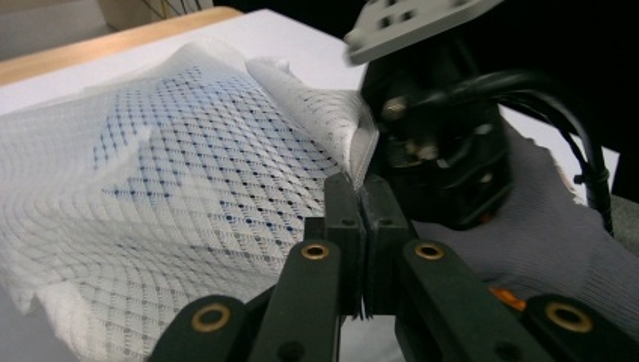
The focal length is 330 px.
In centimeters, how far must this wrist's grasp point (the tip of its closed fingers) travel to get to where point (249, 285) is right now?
7.0

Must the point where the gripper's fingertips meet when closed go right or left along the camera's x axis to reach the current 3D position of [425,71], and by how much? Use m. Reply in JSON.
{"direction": "right", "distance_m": 0.030}

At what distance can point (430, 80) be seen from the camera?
0.394ft

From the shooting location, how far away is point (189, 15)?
501mm

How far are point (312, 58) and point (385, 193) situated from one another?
355mm

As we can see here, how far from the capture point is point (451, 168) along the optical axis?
0.338 ft

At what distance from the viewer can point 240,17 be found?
47.2 cm

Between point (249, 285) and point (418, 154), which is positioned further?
point (249, 285)

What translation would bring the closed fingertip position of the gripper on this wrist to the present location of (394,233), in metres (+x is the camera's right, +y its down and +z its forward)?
(0.007, 0.004, -0.038)

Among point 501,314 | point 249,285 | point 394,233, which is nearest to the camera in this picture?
point 501,314

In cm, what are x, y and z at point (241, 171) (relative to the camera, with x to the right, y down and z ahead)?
(-4.0, -0.5, 16.9)

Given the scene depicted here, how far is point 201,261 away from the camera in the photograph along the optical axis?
15.3 cm

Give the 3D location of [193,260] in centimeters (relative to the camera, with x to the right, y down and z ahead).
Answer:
(-5.9, 3.7, 15.3)

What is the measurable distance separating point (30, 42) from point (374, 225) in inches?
82.14

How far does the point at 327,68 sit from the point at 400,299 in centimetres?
36.0

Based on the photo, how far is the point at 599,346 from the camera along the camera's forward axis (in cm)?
4.9

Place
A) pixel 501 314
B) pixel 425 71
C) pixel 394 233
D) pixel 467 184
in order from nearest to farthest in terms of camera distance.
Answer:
pixel 501 314 < pixel 394 233 < pixel 467 184 < pixel 425 71

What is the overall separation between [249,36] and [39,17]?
1930mm

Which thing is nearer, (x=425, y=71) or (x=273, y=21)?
(x=425, y=71)

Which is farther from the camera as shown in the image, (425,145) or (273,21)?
(273,21)

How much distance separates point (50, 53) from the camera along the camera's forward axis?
0.385 m

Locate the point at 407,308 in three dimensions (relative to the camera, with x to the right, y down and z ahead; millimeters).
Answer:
(19, 28, 71)

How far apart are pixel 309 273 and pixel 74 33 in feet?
6.949

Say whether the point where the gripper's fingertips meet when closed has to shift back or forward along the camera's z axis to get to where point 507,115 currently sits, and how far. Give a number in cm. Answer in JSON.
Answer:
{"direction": "forward", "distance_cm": 24.4}

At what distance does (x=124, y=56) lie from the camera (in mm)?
367

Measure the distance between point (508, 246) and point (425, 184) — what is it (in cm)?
3.9

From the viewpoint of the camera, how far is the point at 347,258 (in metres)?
0.078
